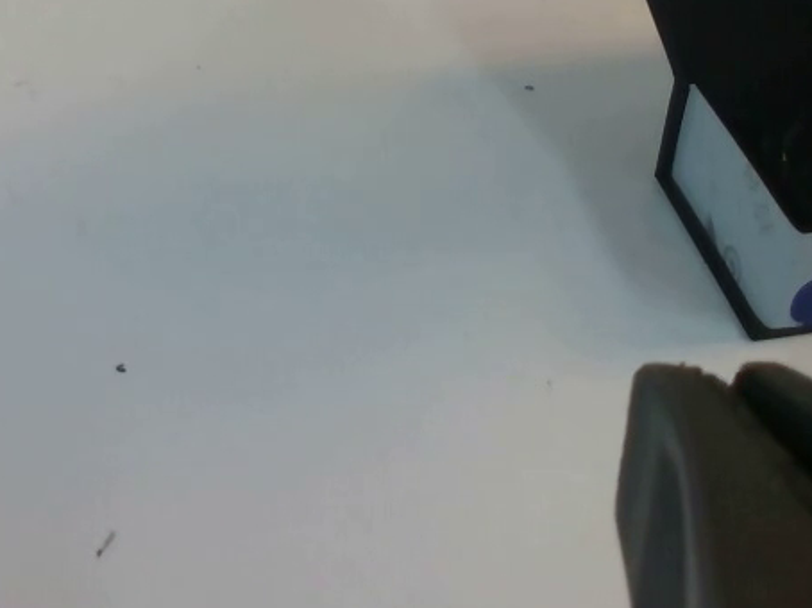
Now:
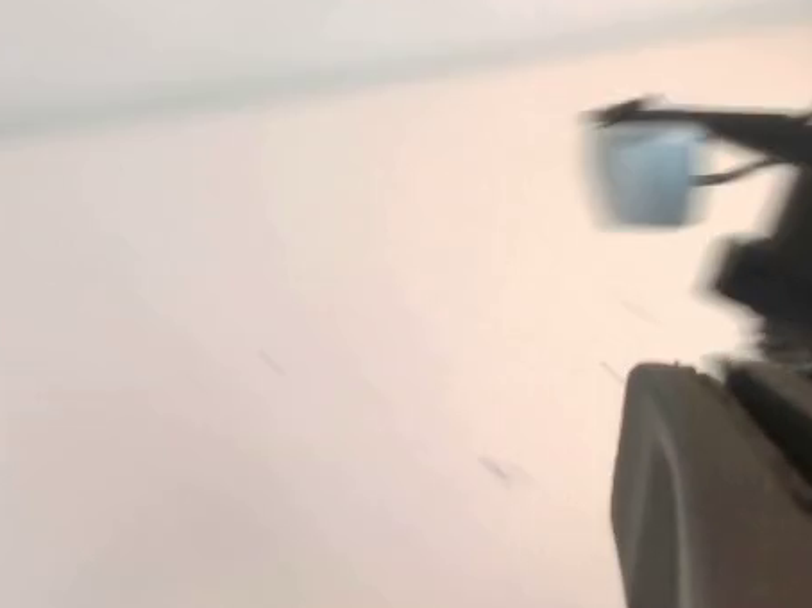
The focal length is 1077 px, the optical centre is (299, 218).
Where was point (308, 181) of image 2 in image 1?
out of view
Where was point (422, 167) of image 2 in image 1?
out of view
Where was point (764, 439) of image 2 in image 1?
on the gripper
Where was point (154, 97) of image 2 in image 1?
out of view
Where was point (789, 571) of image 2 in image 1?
on the gripper
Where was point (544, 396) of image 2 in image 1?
out of view
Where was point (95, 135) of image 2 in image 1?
out of view
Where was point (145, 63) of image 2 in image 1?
out of view
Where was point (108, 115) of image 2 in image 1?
out of view
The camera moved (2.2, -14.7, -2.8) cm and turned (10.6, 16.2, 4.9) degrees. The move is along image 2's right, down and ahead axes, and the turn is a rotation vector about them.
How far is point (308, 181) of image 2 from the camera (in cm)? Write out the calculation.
In image 1: out of view, so can't triangulate
Depth by eye ≈ 71.4 cm
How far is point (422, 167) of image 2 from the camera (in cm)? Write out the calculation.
In image 1: out of view, so can't triangulate
Depth by eye ≈ 72.9 cm
